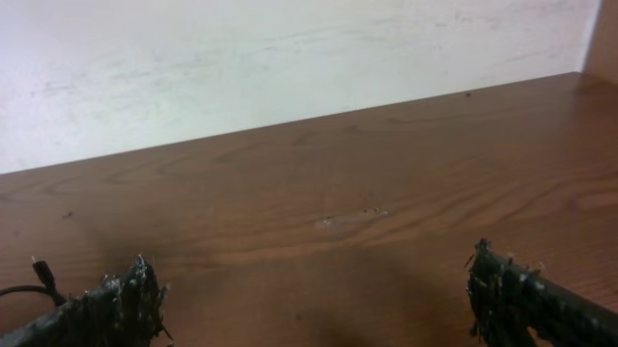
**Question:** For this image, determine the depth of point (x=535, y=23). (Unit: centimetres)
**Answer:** 54.9 cm

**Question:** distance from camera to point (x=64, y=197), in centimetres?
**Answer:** 50.7 cm

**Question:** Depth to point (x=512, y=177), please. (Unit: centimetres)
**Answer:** 37.0 cm

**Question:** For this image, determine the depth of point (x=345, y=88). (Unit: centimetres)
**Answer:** 58.7 cm

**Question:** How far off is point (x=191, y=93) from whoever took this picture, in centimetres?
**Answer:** 57.2 cm

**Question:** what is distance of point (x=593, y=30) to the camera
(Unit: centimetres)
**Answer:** 55.8 cm

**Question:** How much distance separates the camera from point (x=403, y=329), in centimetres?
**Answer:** 24.3 cm

